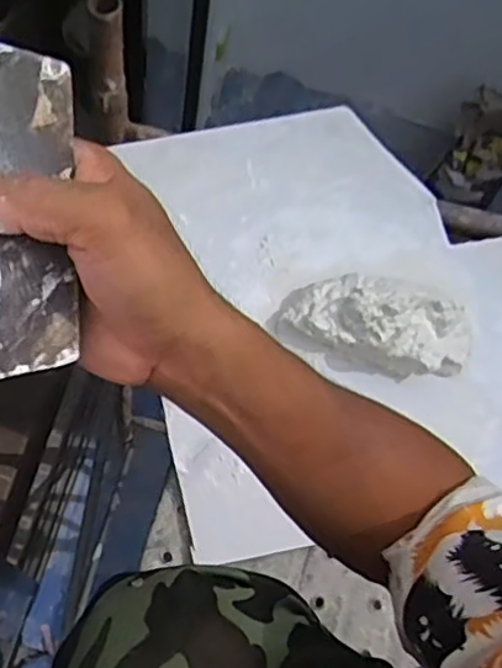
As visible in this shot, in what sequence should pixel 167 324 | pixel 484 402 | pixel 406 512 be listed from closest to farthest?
pixel 167 324 < pixel 406 512 < pixel 484 402

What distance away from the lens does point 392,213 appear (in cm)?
89.7

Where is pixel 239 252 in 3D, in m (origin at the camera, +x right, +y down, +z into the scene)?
(-0.017, -0.088, 0.845)

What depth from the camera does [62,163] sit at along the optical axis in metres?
0.294

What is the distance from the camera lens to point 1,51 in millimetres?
285

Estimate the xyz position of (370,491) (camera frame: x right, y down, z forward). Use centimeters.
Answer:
(6.1, 8.4, 38.2)

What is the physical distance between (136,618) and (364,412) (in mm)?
169

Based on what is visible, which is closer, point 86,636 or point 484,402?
point 86,636

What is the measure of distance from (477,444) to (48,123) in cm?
62.0

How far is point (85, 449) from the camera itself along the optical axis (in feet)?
8.883

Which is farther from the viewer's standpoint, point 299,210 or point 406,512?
point 299,210

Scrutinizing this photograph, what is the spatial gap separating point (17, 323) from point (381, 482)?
20.6cm

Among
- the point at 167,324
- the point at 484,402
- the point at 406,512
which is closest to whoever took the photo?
the point at 167,324

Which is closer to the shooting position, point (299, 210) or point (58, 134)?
point (58, 134)

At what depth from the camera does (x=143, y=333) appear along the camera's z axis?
290mm

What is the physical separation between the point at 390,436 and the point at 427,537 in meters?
0.057

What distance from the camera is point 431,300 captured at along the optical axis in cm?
79.5

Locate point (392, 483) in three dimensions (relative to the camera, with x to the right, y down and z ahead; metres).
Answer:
(0.073, 0.081, 0.387)

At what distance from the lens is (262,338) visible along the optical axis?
13.04 inches

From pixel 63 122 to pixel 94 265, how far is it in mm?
62

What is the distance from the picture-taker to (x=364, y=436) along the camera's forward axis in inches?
15.10

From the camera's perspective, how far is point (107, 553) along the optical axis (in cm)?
202.9

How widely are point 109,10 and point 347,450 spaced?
22.89 inches
